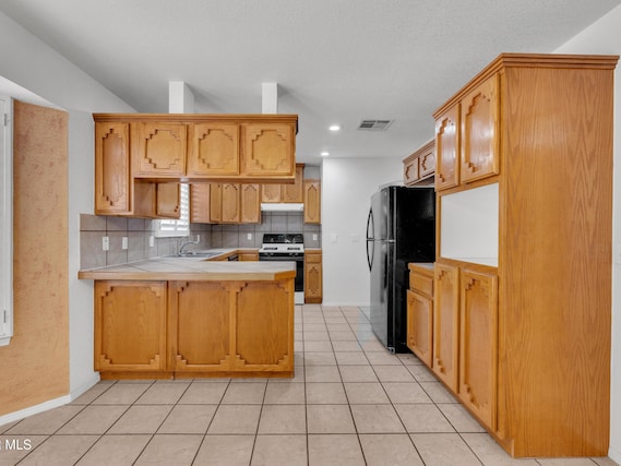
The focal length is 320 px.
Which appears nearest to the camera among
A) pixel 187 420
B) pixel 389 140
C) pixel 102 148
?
pixel 187 420

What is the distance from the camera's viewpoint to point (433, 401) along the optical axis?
2309 mm

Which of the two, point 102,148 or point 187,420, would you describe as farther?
point 102,148

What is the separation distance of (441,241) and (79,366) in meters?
2.85

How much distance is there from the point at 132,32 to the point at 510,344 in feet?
9.25

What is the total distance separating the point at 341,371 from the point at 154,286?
5.52 ft

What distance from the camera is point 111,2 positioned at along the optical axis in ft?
5.66

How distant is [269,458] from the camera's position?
1697 mm

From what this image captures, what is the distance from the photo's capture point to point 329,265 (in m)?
5.28

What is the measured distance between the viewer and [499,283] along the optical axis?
1.74 m

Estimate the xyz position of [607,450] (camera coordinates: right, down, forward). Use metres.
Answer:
(1.56, 1.14, 1.73)

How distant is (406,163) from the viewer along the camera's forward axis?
398 cm

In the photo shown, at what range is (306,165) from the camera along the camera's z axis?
5808mm

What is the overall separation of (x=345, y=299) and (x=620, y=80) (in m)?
4.16

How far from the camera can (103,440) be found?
1.83m

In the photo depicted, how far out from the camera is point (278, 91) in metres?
2.81

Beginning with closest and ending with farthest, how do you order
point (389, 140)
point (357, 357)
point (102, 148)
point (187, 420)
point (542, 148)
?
1. point (542, 148)
2. point (187, 420)
3. point (102, 148)
4. point (357, 357)
5. point (389, 140)

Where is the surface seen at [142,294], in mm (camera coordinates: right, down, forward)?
(-1318, 478, 2516)

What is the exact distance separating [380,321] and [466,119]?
7.25ft

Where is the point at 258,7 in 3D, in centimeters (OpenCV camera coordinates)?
(-29, -123, 176)

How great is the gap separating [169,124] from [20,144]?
38.3 inches

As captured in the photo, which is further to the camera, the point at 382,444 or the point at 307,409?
the point at 307,409
